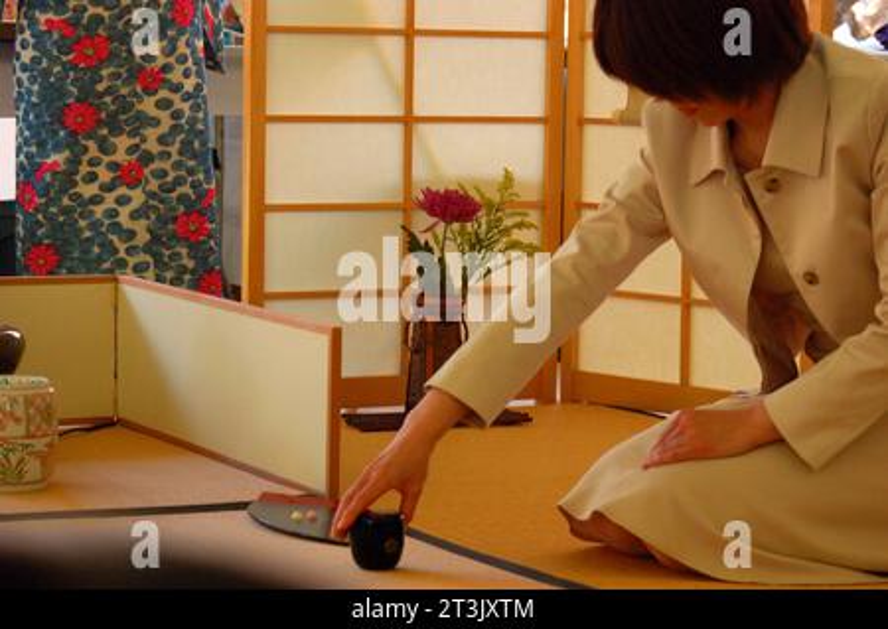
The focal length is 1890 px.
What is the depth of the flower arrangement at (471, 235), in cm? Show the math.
Opposite edges: (416, 195), (465, 299)
Physical size ≈ 25.0 cm
Size in the image = √((465 - 416)² + (299 - 195)²) = 115 px
Depth = focal length · physical size / size in the image = 1890 · 25.0 / 115 = 410.9 cm
